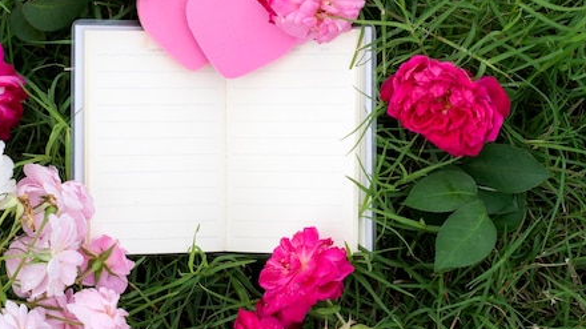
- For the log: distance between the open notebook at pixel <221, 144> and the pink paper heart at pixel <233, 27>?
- 79 millimeters.
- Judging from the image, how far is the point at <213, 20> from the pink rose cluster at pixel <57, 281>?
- 195 millimeters.
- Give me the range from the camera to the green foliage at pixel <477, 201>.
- 872 millimeters.
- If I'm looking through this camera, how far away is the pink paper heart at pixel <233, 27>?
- 885 millimeters.
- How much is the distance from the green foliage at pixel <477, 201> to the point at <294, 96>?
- 137 millimeters.
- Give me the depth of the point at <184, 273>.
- 902 millimeters.
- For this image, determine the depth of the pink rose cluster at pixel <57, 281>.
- 834 millimeters.
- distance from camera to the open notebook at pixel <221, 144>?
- 905 millimeters.
